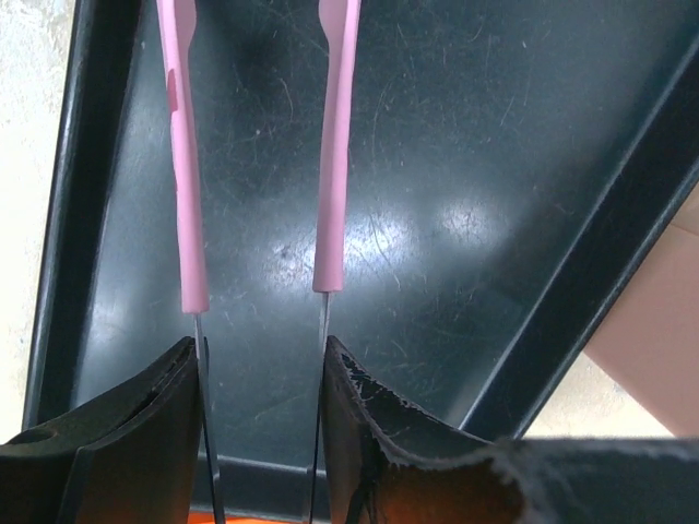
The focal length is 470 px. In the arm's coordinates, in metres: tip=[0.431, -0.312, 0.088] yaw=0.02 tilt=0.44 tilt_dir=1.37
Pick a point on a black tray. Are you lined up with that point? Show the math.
Black tray: at (547, 109)
Where the gripper would land: (252, 263)
Offset right in the image ~ 0.124 m
Offset up in the image ~ 0.066 m
Image right, in the arm's axes = (cos(yaw), sin(yaw)) = (cos(0.02), sin(0.02)) = (1.000, 0.020)
Image up, in the arm's axes = (-sin(yaw), cos(yaw)) = (-0.020, 1.000)
Move = offset right * image right + offset up * image up = 0.124 * (1.000, 0.020) + 0.066 * (-0.020, 1.000) = (0.123, 0.068) m
Goal = tip + move = (0.431, -0.312) + (0.123, 0.068) = (0.554, -0.244) m
Length of the move = sqrt(0.123**2 + 0.068**2) = 0.141 m
Lined up (within 0.02 m)? 0.141 >= 0.02, so no
